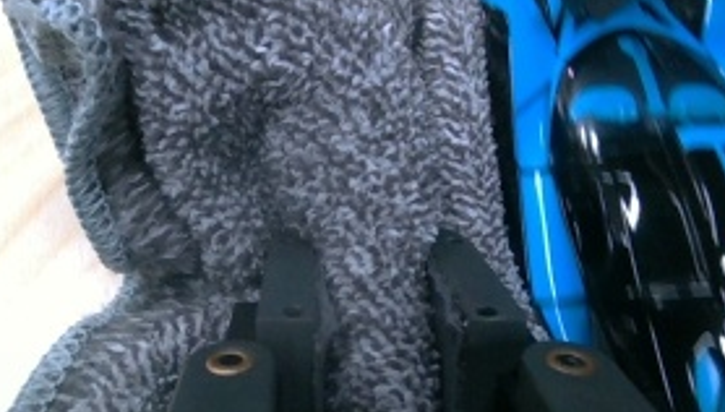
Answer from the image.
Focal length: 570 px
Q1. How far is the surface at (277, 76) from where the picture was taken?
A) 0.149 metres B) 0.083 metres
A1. B

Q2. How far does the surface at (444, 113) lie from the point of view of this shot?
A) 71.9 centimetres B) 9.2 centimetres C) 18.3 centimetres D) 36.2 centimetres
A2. B

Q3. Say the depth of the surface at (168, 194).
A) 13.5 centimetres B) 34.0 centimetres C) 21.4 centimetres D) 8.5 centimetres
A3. D

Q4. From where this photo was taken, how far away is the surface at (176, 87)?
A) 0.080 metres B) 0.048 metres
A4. A

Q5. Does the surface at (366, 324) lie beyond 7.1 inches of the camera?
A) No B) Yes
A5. A

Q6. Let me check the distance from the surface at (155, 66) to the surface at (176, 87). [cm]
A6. 0.4 centimetres

